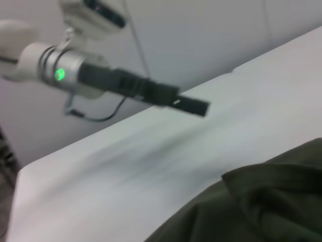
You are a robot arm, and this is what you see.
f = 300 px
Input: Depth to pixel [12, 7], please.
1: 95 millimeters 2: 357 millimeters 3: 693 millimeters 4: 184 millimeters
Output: 3
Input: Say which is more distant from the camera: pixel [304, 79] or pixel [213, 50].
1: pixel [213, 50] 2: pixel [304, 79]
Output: 1
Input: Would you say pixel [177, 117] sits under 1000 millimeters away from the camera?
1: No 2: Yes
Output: 2
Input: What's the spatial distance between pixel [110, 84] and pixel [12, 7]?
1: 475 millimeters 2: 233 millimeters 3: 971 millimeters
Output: 1
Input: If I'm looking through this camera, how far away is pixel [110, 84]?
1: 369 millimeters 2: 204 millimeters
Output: 1
